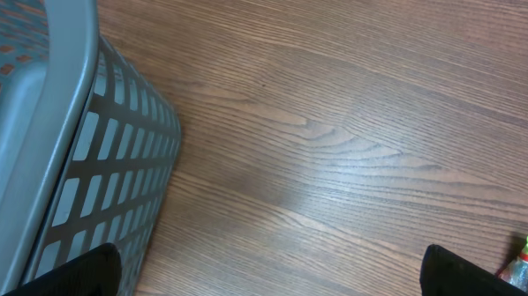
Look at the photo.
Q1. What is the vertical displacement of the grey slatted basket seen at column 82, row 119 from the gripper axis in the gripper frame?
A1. Up: 0.029 metres

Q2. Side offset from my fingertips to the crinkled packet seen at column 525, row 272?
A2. Right: 0.335 metres

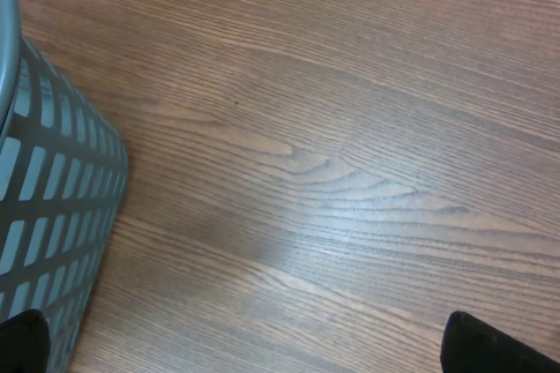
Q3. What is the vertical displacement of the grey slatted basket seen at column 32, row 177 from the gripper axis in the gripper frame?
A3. Up: 0.002 metres

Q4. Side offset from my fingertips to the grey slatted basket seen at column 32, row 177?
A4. Left: 0.101 metres

